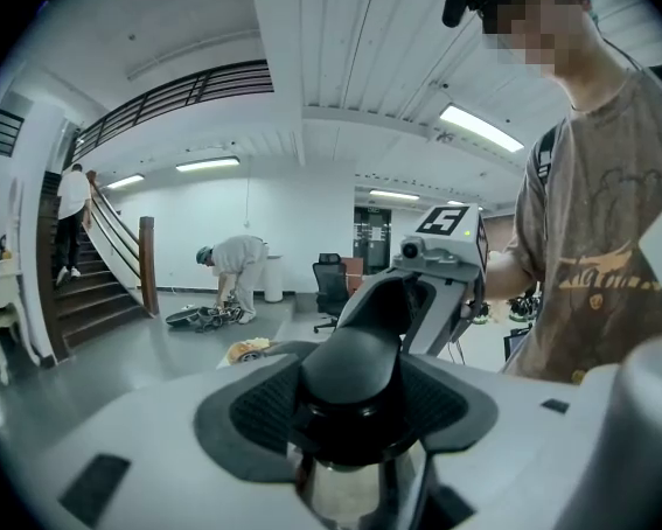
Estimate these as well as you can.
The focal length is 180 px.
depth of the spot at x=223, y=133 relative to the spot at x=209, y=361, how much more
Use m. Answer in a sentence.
The spot at x=223, y=133 sits deeper in the scene than the spot at x=209, y=361, by 0.78 m.
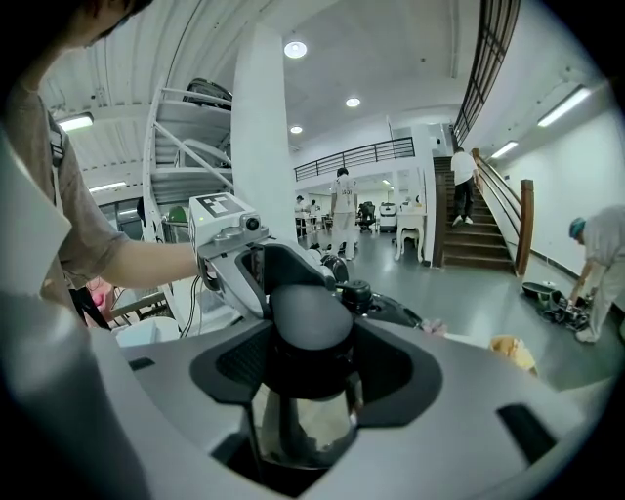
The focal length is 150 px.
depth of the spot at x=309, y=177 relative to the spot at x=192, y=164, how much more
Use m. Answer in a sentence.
The spot at x=309, y=177 sits deeper in the scene than the spot at x=192, y=164, by 6.33 m.
